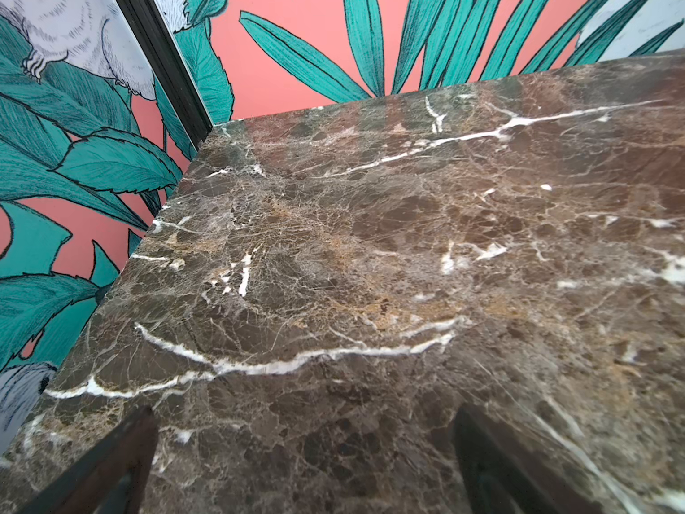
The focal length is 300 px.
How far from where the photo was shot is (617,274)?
0.642 ft

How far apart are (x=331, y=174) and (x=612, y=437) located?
244 mm

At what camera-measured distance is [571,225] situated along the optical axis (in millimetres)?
220

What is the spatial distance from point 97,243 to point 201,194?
12.3cm

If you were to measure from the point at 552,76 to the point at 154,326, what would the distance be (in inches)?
17.09

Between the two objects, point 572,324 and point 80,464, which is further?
point 572,324

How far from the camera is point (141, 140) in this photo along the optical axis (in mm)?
354

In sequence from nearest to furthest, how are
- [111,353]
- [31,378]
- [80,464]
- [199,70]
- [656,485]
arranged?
[80,464]
[656,485]
[111,353]
[31,378]
[199,70]

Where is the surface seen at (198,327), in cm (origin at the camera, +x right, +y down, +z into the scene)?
(-10.7, 4.8, 21.2)

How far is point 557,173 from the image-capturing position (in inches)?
9.86

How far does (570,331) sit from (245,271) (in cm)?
20.9

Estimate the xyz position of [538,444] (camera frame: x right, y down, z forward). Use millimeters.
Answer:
(86, 78, 152)

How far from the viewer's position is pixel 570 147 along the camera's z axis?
0.871 ft

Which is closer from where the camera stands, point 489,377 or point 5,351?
point 489,377

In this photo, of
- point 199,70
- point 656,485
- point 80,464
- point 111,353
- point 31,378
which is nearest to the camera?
point 80,464

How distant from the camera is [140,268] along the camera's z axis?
258mm

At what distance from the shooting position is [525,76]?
1.114 feet

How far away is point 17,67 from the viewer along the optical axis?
220mm

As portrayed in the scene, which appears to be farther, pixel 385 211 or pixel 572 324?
pixel 385 211

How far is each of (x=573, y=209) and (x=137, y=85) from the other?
1.535 ft

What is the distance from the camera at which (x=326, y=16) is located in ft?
1.132

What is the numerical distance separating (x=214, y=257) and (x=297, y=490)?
17.5cm

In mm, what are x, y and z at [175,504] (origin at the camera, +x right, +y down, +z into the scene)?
(-87, 120, 150)
